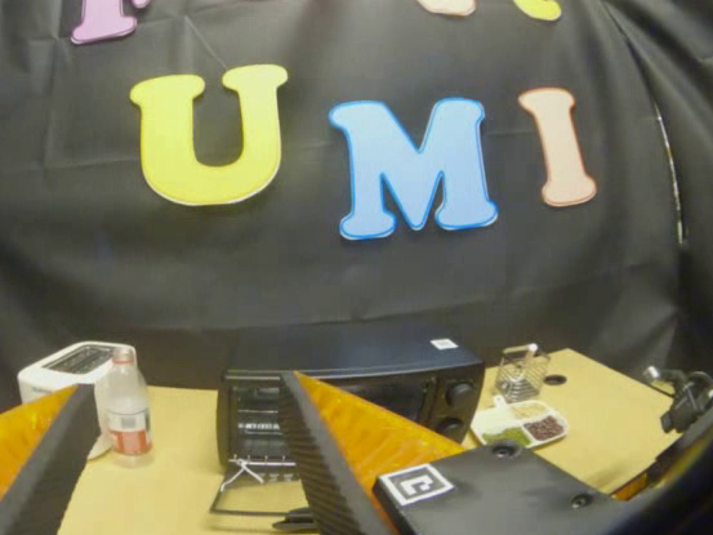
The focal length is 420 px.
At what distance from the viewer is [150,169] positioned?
2.490 ft

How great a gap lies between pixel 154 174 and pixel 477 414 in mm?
860

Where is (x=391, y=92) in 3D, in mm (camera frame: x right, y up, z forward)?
(107, 429, 864)

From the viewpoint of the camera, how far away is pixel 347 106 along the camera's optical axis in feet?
2.760

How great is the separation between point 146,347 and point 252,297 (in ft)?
0.888

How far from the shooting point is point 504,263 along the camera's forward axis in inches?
36.68

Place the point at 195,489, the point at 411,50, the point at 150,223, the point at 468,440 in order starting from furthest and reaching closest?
the point at 411,50 → the point at 150,223 → the point at 468,440 → the point at 195,489

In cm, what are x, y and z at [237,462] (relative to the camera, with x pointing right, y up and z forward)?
(-13.8, -33.3, 54.1)

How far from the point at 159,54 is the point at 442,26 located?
72.8 cm

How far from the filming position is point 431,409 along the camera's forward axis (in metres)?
0.556

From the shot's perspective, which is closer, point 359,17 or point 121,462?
point 121,462

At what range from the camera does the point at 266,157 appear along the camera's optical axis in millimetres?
803

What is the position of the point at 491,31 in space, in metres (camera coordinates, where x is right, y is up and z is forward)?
(0.443, 0.649, 0.916)

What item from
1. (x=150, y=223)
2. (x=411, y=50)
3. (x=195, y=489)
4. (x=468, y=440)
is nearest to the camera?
(x=195, y=489)

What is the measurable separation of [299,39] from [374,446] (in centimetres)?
96.5

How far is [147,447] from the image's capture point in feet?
1.749

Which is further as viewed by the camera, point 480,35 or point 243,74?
point 480,35

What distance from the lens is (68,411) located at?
0.339ft

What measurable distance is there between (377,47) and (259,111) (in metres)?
0.347

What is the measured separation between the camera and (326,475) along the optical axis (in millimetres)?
99

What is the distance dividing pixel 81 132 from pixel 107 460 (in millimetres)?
797

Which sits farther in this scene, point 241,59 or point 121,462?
point 241,59

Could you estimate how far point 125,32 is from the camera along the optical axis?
74.0 cm
